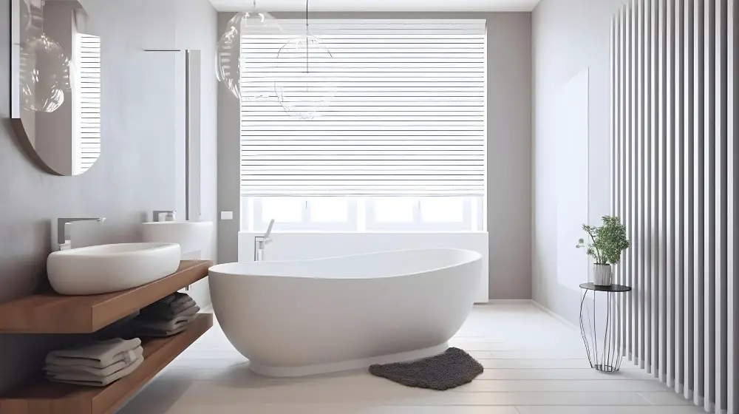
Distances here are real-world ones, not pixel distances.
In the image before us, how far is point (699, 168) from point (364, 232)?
326 cm

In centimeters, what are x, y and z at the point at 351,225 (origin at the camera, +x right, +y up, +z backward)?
(-18, -19, -562)

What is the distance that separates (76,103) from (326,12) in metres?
3.36

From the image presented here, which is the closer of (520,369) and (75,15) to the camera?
(75,15)

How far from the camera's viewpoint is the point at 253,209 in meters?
5.62

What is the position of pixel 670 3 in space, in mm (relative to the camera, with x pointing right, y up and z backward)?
(1496, 1012, -2766)

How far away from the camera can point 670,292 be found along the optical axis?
280 centimetres

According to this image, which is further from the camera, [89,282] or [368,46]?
[368,46]

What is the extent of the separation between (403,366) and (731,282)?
1.74 m

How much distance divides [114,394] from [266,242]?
8.01 feet

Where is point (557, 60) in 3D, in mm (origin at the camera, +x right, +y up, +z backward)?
(1618, 1256, -4789)

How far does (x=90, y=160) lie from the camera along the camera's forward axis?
277 centimetres

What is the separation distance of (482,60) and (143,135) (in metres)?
3.39

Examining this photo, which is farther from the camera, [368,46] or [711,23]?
[368,46]

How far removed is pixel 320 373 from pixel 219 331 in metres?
1.47

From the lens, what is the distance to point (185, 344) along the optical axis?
2.95m

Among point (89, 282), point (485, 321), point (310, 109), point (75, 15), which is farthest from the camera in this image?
point (485, 321)

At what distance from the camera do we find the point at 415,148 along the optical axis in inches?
217

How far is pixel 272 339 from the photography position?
308 centimetres

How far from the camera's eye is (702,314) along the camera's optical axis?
2561 millimetres

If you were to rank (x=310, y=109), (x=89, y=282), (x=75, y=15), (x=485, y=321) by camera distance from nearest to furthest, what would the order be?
1. (x=89, y=282)
2. (x=75, y=15)
3. (x=310, y=109)
4. (x=485, y=321)

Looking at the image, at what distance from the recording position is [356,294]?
122 inches

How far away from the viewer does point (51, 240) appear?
2436 mm
